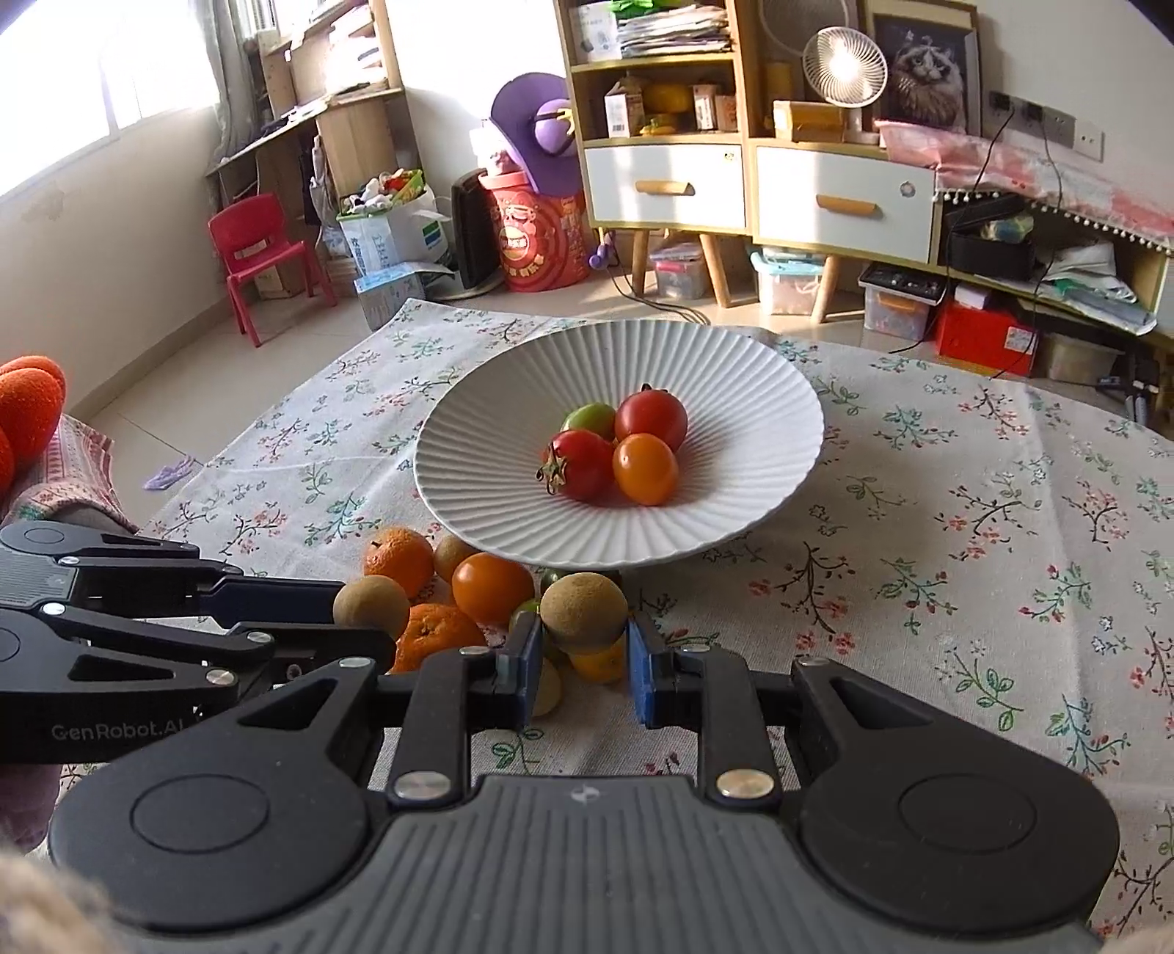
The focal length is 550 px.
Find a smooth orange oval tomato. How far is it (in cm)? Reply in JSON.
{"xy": [642, 461], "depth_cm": 25.3}
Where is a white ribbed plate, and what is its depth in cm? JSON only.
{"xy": [756, 419], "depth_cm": 27.7}
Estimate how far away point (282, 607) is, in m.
0.167
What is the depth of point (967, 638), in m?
0.184
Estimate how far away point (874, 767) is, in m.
0.054
